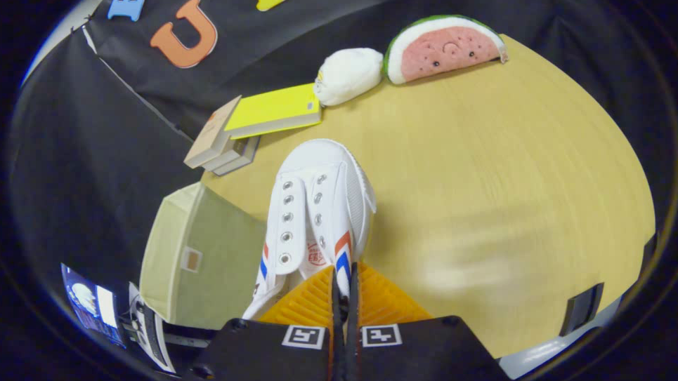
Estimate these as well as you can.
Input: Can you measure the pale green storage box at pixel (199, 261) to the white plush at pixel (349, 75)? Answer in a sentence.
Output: The pale green storage box at pixel (199, 261) and the white plush at pixel (349, 75) are 52.1 cm apart.
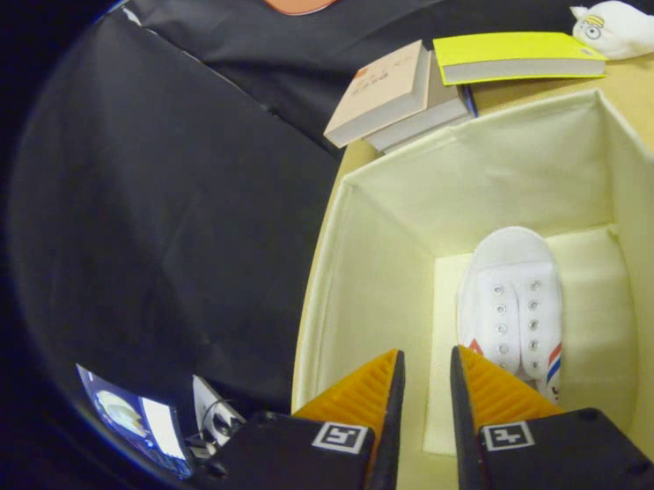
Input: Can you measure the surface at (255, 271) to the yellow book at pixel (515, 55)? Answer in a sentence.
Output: The surface at (255, 271) and the yellow book at pixel (515, 55) are 84.6 cm apart.
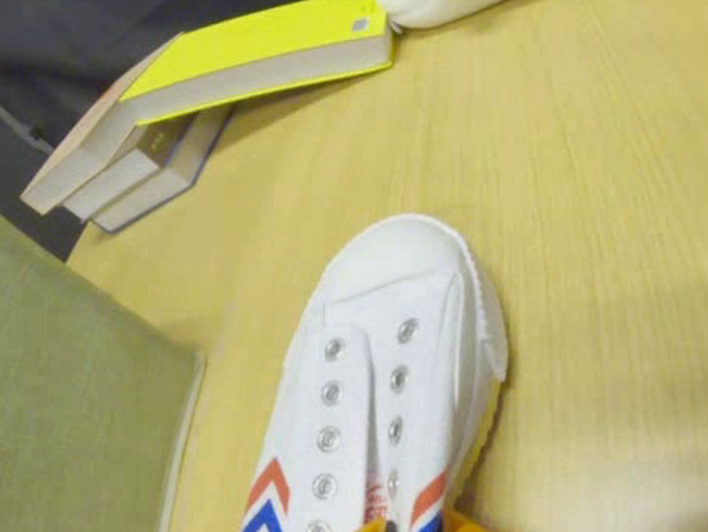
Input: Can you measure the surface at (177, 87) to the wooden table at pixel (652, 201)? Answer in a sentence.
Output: The surface at (177, 87) and the wooden table at pixel (652, 201) are 41.7 cm apart.
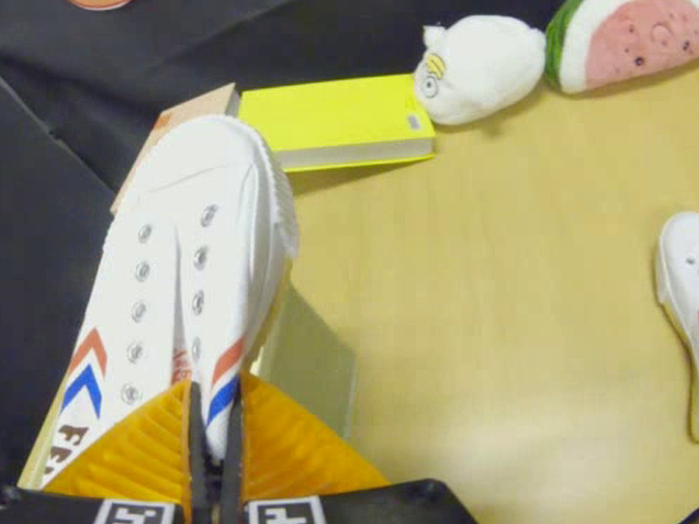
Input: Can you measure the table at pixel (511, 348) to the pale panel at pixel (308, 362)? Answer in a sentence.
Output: The table at pixel (511, 348) and the pale panel at pixel (308, 362) are 19.6 cm apart.
